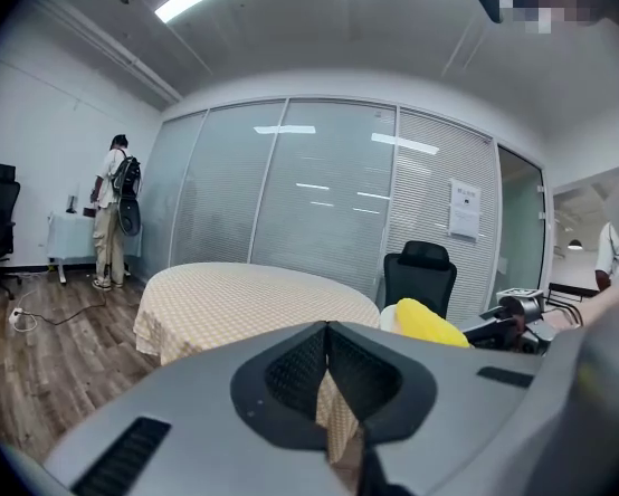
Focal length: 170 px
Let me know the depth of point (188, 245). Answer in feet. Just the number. 5.3
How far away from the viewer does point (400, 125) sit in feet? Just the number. 3.9
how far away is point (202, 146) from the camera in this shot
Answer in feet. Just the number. 5.2
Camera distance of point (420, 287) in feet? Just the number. 3.2
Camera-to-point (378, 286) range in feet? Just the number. 4.1
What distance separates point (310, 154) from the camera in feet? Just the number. 4.4
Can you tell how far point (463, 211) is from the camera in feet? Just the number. 3.6
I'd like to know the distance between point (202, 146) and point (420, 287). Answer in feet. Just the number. 8.2
